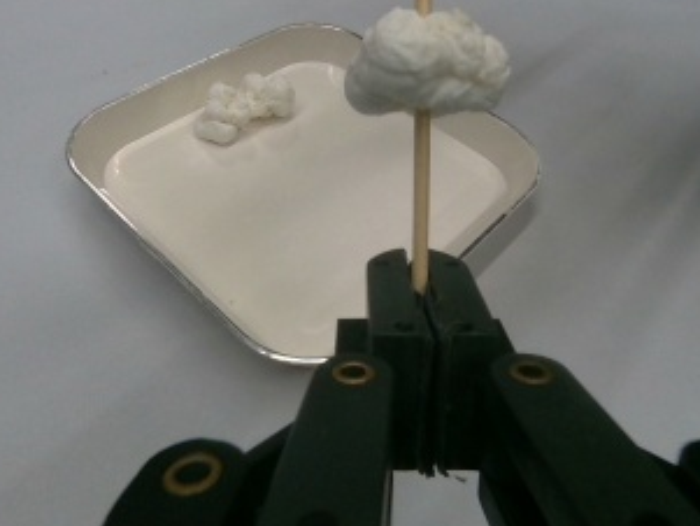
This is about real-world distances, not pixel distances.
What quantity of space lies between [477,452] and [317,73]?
22.8cm

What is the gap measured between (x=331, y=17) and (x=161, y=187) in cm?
16.4

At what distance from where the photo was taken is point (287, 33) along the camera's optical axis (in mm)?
254

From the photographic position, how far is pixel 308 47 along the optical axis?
261 mm

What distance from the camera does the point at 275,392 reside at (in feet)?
0.529

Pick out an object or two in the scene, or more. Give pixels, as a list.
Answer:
- upright skewer [422, 194]

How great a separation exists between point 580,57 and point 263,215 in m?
0.224

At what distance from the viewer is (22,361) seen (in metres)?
0.160

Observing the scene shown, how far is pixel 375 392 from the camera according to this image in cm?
6.7

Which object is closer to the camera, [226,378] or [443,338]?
[443,338]

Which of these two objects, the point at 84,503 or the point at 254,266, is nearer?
the point at 84,503

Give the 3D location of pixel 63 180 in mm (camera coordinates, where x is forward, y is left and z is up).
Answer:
(207, 116, 34)

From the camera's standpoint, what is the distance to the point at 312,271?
0.188 metres

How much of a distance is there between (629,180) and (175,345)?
21.3cm

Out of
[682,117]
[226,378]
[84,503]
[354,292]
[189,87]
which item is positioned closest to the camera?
[84,503]

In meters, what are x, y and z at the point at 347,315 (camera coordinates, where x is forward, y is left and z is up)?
(0.178, 0.001, -0.018)

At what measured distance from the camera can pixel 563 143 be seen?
0.249 meters

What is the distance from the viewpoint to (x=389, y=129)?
0.239 metres
